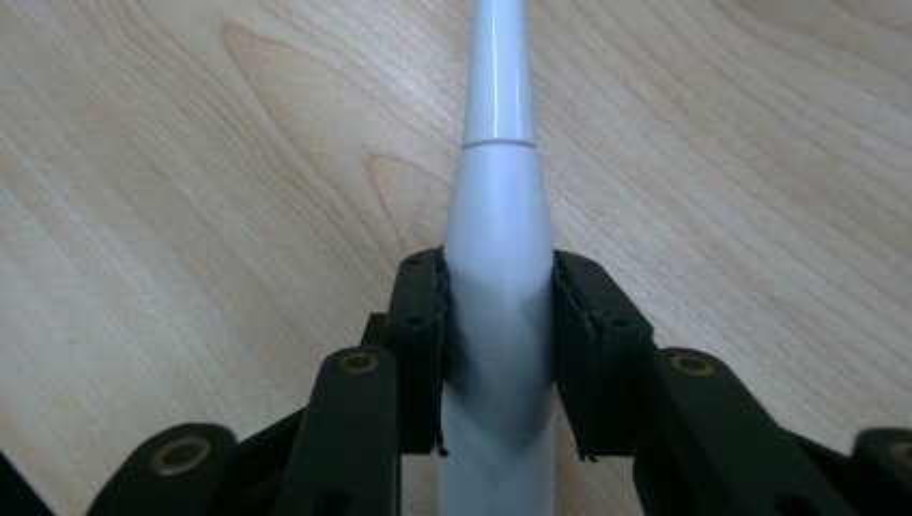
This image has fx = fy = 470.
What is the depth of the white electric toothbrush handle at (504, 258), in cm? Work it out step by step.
Real span ≈ 2.1 cm
Endpoints: (446, 258), (551, 258)
Span in the image = 551 - 446 = 105 px
Distance = focal length · real span / span in the image = 470 · 2.1 / 105 = 9.4 cm
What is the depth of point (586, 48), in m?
0.121
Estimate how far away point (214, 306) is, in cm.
12.7
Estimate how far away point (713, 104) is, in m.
0.118
